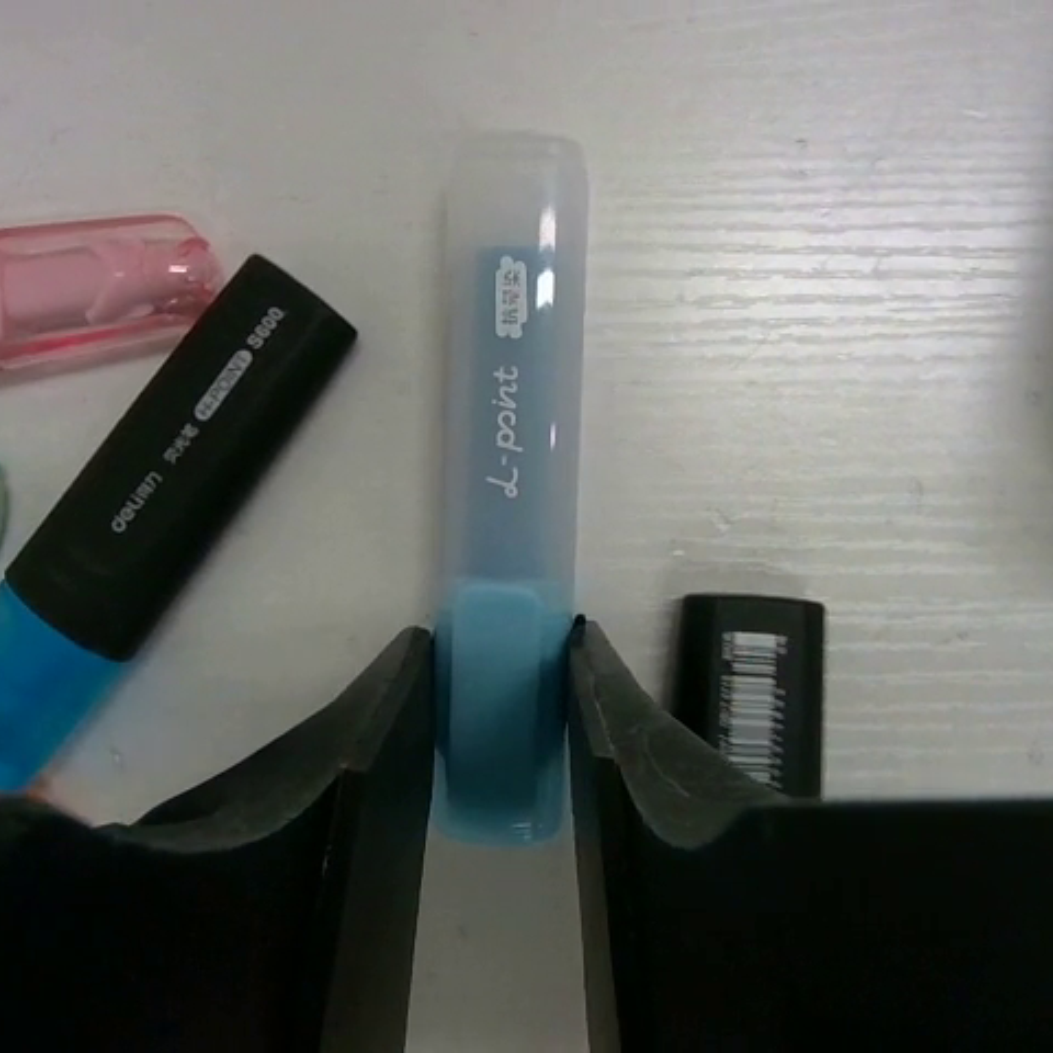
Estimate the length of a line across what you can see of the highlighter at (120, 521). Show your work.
Physical size ≈ 2.5 cm
Endpoints: (71, 487), (191, 572)
Size in the image = √((191 - 71)² + (572 - 487)²) = 147 px
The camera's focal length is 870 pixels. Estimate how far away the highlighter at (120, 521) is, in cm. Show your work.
Depth = focal length × physical size / size in the image = 870 × 2.5 / 147 = 14.8 cm
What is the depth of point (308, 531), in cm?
15.9
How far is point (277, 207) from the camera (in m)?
0.158
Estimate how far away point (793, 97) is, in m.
0.149
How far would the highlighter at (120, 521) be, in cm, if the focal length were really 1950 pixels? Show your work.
Depth = focal length × physical size / size in the image = 1950 × 2.5 / 147 = 33.2 cm
